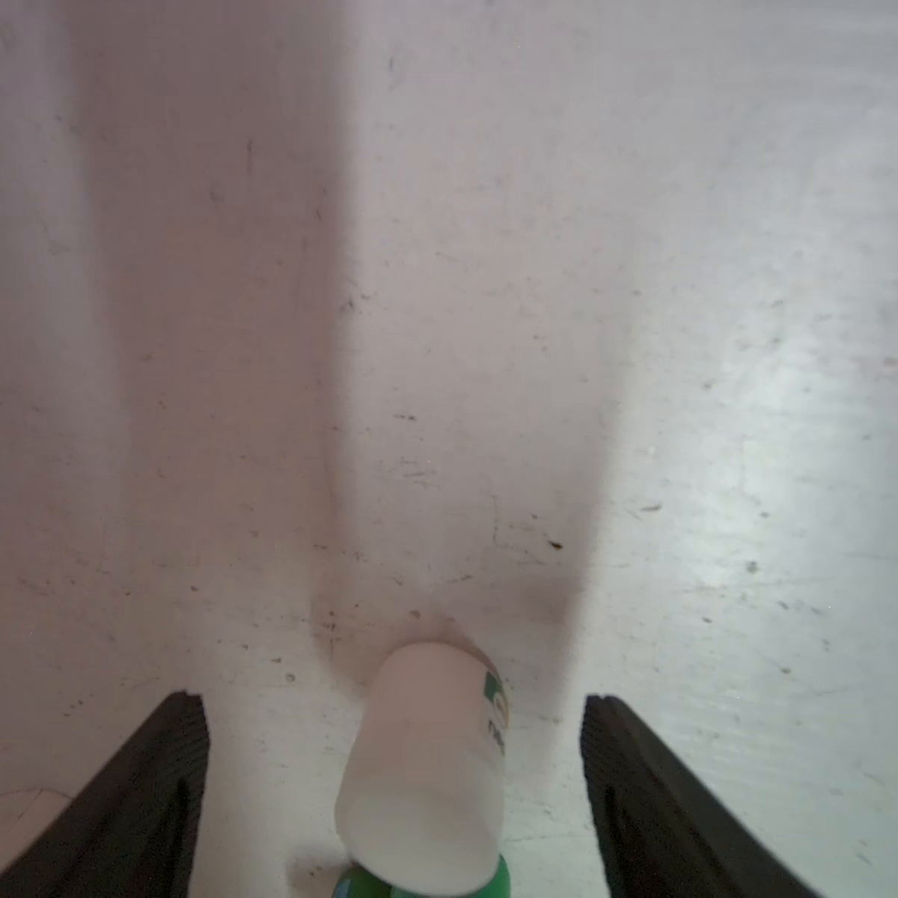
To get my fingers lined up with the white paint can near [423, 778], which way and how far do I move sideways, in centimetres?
Right: 0.3 centimeters
